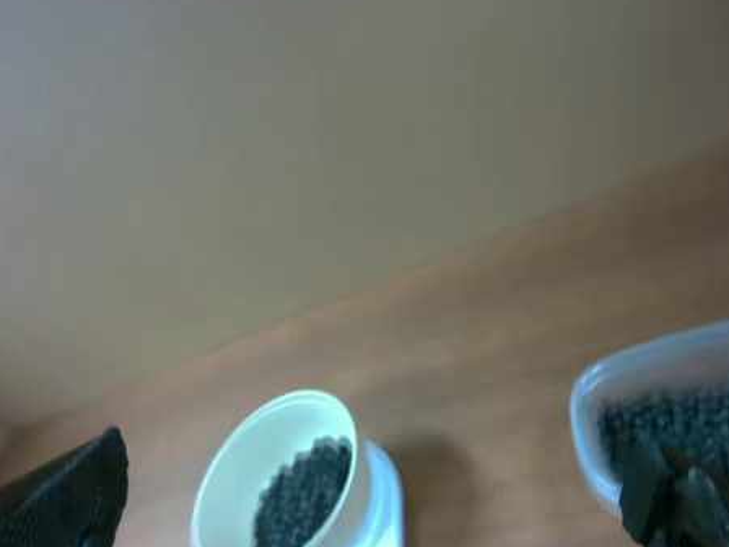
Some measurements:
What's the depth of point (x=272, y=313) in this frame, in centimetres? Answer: 79.8 cm.
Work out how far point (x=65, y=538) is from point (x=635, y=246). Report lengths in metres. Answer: 0.581 m.
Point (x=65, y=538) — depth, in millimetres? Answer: 80 mm.
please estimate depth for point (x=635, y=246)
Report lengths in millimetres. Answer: 550 mm.
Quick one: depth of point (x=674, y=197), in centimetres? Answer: 56.6 cm.
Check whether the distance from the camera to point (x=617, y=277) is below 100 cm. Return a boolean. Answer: True
